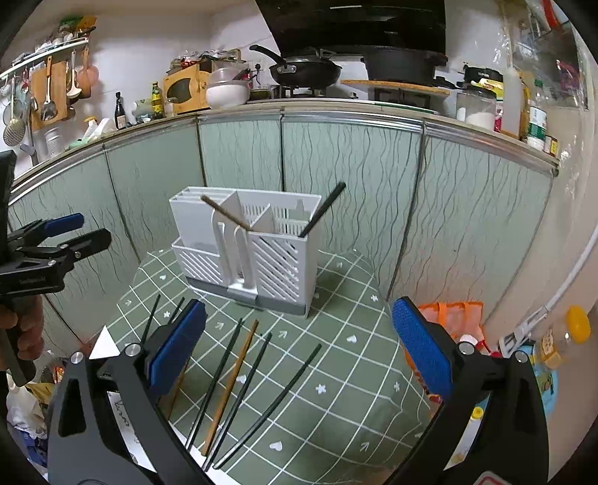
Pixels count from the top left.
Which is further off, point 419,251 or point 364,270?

point 419,251

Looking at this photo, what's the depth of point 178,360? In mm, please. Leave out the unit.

75

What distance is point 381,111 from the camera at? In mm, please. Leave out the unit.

534

